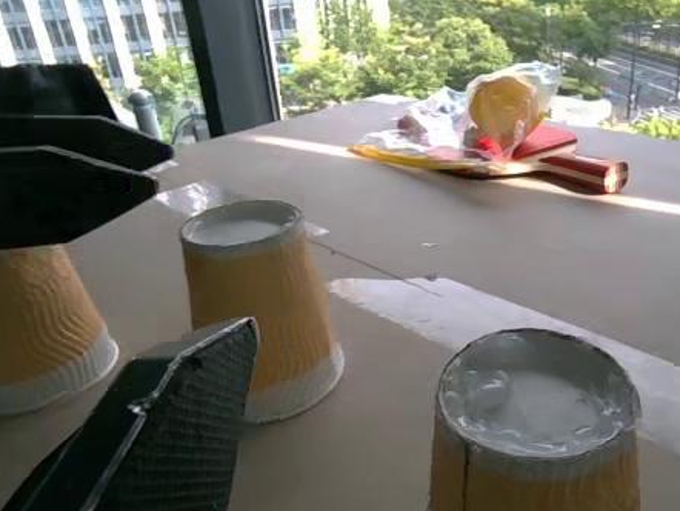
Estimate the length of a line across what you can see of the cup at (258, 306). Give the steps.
True size: about 10.1 cm
Endpoints: (233, 204), (286, 416)
Apparent size = sqrt((286 - 233)^2 + (416 - 204)^2) = 219 px
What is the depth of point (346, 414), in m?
0.285
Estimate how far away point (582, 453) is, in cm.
13.6
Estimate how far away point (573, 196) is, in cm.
50.6
